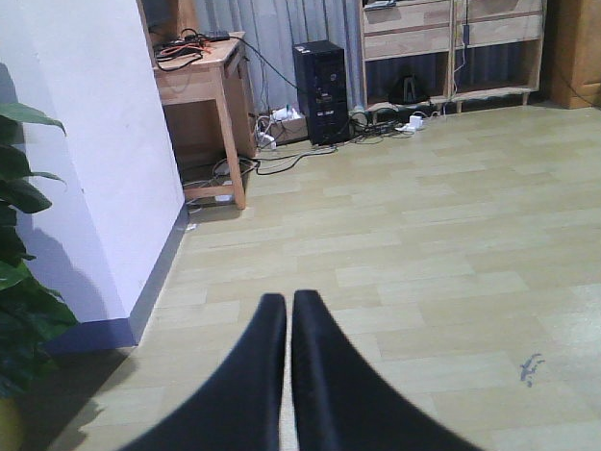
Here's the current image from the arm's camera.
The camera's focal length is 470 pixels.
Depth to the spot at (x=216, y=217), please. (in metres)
I'd estimate 2.315 metres.
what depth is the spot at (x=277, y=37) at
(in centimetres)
344.2 centimetres, roughly.
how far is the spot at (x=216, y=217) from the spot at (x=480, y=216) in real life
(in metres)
Looks like 1.196 metres.
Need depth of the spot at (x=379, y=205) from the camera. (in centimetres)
Estimated at 223.0 centimetres.
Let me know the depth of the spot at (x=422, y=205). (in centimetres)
Maybe 218.0 centimetres.
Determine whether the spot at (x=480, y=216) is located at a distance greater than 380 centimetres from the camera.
No.
